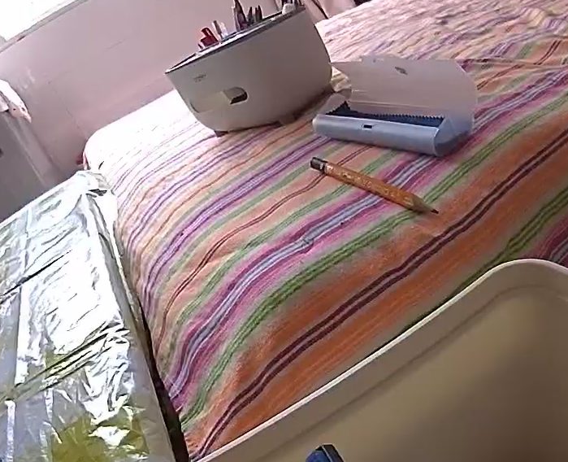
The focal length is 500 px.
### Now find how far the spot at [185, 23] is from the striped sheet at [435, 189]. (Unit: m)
2.596 metres

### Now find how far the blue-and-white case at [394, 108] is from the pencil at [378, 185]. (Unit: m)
0.114 metres

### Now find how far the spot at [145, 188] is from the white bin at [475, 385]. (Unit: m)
0.504 metres

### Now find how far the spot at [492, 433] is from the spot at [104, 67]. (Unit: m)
2.651 metres

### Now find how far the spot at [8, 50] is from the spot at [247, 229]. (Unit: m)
2.489 metres

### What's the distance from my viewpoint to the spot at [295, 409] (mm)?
188 millimetres

